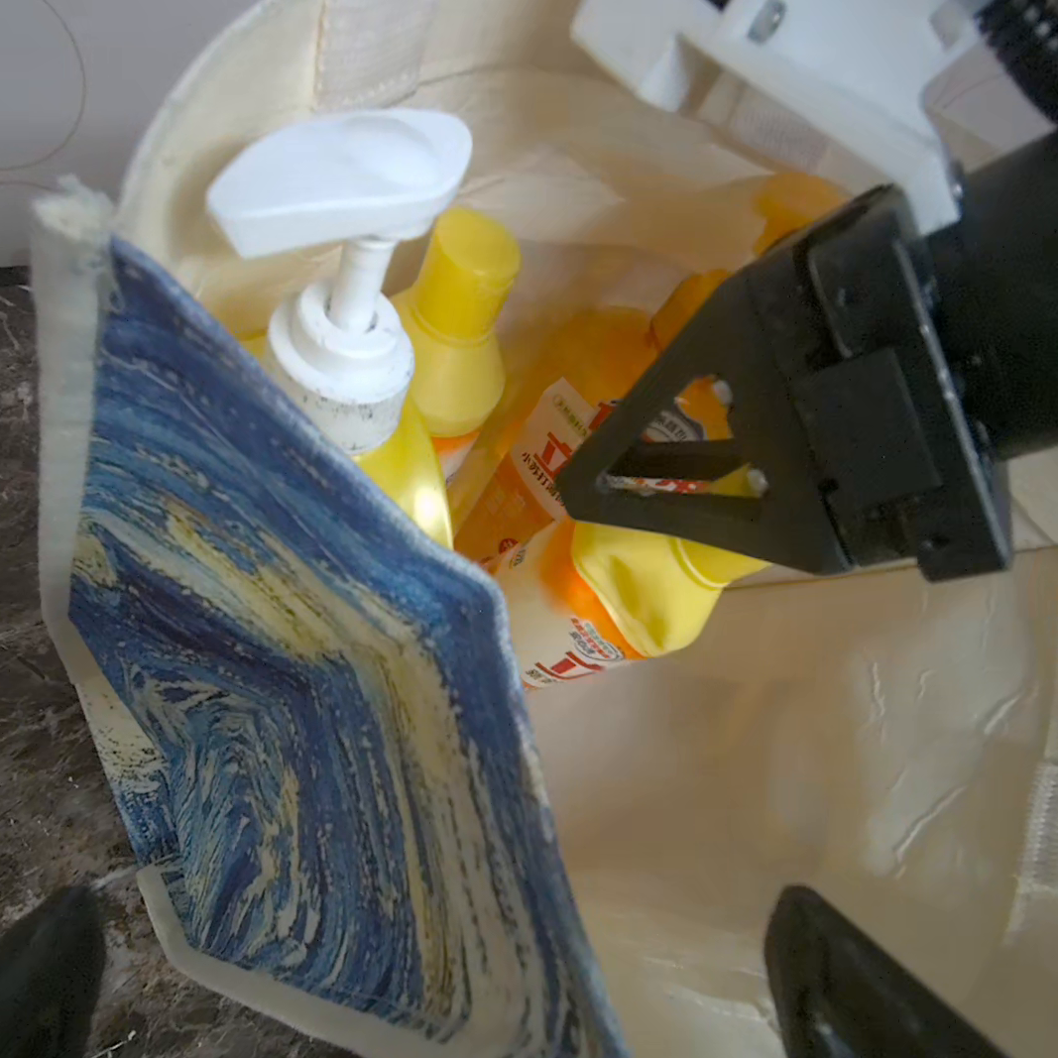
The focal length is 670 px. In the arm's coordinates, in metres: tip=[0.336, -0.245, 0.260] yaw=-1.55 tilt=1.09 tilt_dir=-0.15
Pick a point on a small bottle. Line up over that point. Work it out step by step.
Small bottle: at (352, 177)
Spot straight below the gripper: (256, 990)
Gap right in the picture ≈ -0.027 m (measured parallel to the ground, though from here the point appears right of the landing spot)
Gap up in the picture ≈ 0.104 m
Picture right, in the arm's axes = (cos(yaw), sin(yaw)) = (cos(-1.55), sin(-1.55)) = (0.021, -1.000)
Picture up, in the arm's axes = (-sin(yaw), cos(yaw)) = (1.000, 0.021)
Move = gap right * picture right + gap up * picture up = -0.027 * (0.021, -1.000) + 0.104 * (1.000, 0.021) = (0.103, 0.029) m
New position = tip + move = (0.336, -0.245) + (0.103, 0.029) = (0.439, -0.216) m
Distance to move = sqrt(0.103^2 + 0.029^2) = 0.107 m
Already lined up (within 0.02 m)? 0.107 >= 0.02, so no
